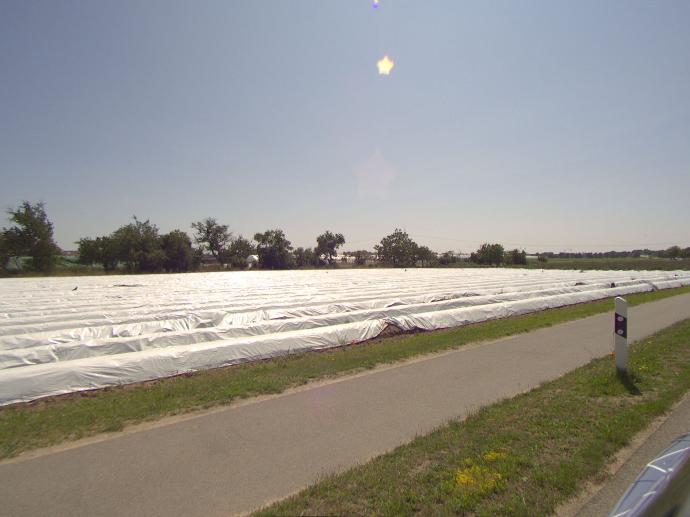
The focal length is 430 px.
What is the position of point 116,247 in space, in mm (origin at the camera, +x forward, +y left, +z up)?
(59024, 32661, 1547)

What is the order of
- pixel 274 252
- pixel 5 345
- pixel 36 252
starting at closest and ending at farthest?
1. pixel 5 345
2. pixel 36 252
3. pixel 274 252

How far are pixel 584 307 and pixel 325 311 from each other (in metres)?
10.0

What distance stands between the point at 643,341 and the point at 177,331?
11.2m

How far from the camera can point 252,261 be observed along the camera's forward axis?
7523 cm

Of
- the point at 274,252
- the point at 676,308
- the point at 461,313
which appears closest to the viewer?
the point at 461,313

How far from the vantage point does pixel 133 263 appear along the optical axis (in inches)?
2477

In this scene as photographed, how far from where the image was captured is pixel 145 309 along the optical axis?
15.5 meters

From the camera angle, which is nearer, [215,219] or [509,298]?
[509,298]

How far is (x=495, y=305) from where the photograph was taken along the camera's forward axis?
16.2 metres

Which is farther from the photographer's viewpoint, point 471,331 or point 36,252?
point 36,252

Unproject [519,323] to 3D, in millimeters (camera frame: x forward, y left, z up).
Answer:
(13466, -5287, -1900)

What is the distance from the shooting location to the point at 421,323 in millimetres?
13025

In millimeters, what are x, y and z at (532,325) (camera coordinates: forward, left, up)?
(12276, -5178, -1785)

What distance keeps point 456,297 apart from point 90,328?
53.0 feet

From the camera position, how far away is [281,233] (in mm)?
78692

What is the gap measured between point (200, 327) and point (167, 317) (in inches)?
164

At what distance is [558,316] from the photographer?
14.1m

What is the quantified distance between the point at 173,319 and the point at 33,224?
50690 mm

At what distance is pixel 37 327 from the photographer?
11.6 metres

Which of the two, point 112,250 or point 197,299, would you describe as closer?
point 197,299

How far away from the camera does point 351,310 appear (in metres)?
16.9

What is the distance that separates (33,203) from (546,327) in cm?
6404
